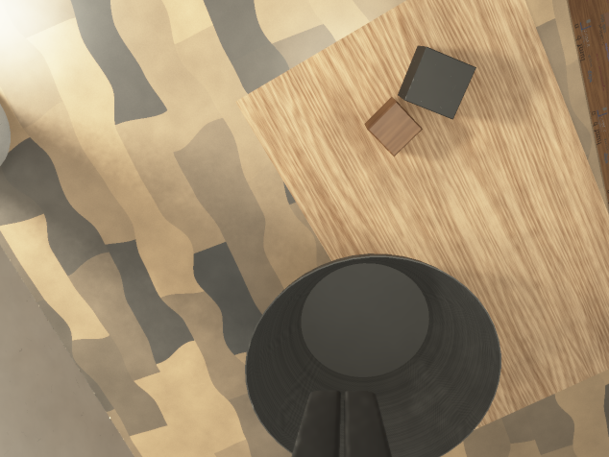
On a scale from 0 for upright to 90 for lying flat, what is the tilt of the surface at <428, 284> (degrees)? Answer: 29
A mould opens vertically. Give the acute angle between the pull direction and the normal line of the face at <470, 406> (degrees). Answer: 70
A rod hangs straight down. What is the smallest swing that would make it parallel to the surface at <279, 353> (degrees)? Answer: 27
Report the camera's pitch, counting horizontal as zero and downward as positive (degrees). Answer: 71
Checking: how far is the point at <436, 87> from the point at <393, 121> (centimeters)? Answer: 4.1
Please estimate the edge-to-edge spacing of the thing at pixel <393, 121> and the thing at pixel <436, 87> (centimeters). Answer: 0.4
